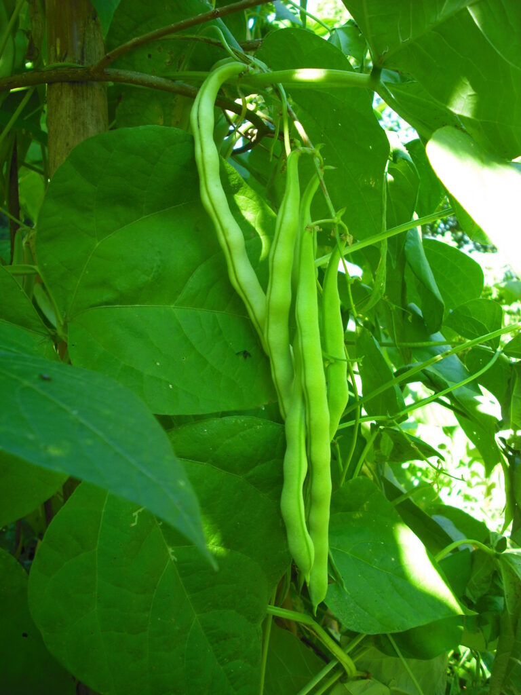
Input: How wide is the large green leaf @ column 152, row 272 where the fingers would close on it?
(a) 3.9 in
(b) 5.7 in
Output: a
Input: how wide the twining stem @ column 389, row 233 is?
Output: 0.1 in.
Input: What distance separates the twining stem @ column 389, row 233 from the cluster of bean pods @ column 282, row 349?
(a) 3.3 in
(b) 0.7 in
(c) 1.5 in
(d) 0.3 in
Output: a
